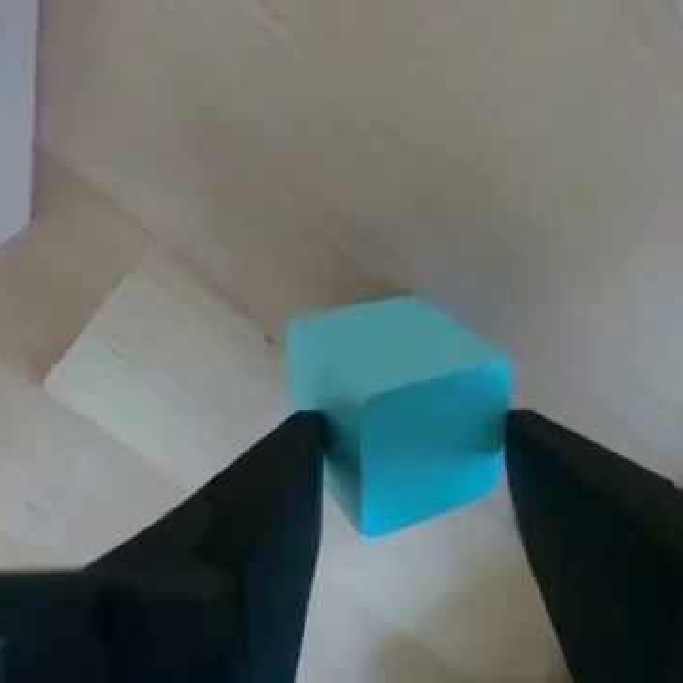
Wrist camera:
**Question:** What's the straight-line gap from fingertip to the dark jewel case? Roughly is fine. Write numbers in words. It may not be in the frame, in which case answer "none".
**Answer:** none

